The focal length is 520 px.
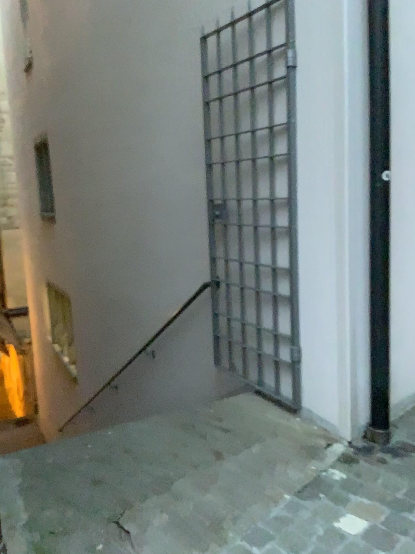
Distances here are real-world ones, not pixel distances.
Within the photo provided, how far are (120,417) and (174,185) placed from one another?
2068 millimetres

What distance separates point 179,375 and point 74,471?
7.21 ft

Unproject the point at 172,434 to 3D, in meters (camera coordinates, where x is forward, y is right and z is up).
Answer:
(2.67, -0.18, -0.79)

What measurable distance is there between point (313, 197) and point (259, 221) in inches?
21.1

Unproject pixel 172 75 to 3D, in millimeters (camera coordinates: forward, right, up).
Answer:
(3978, -273, 1547)

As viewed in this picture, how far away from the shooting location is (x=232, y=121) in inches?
124

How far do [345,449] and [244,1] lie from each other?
242 cm

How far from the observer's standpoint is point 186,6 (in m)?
3.64

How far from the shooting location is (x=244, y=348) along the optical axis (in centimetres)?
334

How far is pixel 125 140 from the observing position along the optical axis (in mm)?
4890

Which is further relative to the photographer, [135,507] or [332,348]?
[332,348]

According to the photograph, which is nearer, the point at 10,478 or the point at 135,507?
the point at 135,507

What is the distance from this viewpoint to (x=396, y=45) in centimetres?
255

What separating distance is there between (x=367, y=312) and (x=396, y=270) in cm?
36

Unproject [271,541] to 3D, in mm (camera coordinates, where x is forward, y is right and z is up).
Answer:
(1850, 224, -920)

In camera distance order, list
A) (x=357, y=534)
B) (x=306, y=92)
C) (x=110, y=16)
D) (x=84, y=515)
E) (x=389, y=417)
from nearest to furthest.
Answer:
(x=357, y=534), (x=84, y=515), (x=306, y=92), (x=389, y=417), (x=110, y=16)

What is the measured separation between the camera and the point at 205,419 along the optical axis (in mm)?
2833

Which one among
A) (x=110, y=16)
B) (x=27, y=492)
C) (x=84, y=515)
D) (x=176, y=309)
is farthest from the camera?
(x=110, y=16)

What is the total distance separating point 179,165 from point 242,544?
2.85m

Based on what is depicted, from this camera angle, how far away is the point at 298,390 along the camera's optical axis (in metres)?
2.89

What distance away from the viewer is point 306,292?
2.70m

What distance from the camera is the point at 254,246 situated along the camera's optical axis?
3.10m

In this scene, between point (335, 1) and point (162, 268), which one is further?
point (162, 268)
